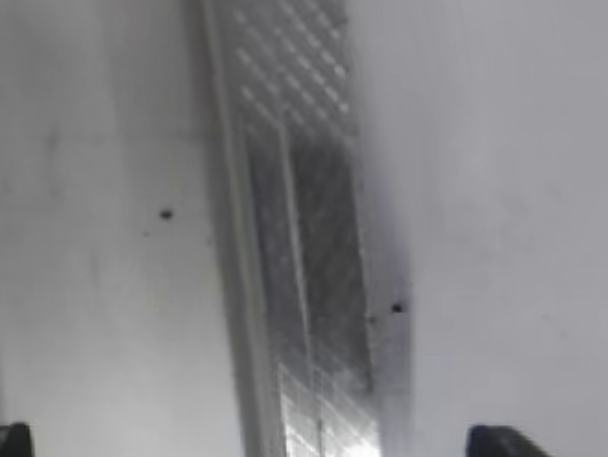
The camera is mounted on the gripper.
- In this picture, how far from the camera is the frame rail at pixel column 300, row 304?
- 140 mm
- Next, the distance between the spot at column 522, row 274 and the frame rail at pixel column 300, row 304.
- 37 mm
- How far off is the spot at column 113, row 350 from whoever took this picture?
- 135 mm
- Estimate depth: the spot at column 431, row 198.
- 143 mm
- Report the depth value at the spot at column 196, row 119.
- 131 mm
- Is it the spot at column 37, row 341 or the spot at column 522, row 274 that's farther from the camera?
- the spot at column 522, row 274
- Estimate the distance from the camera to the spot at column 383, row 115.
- 137 mm
